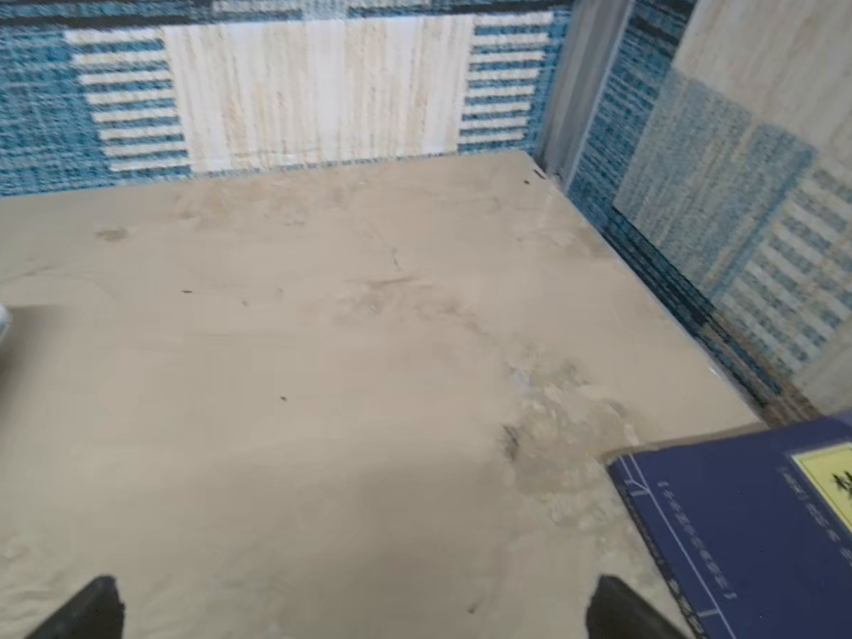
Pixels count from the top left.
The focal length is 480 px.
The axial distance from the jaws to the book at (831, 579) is 8 centimetres.
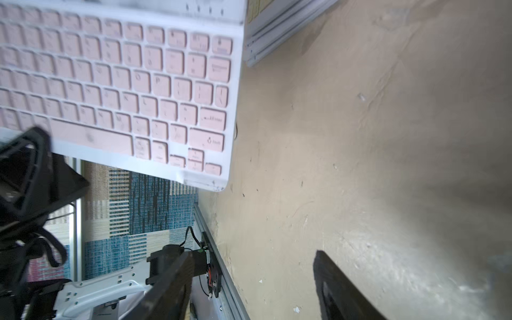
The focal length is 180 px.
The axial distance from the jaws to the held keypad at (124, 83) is 10 centimetres.
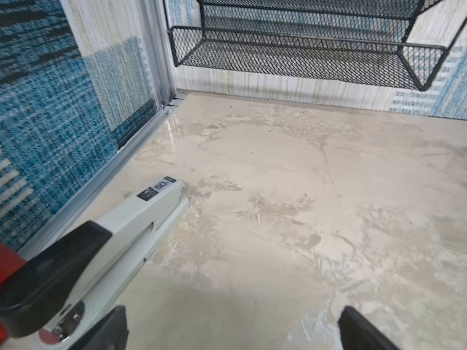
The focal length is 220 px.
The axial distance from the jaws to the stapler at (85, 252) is 5 centimetres.
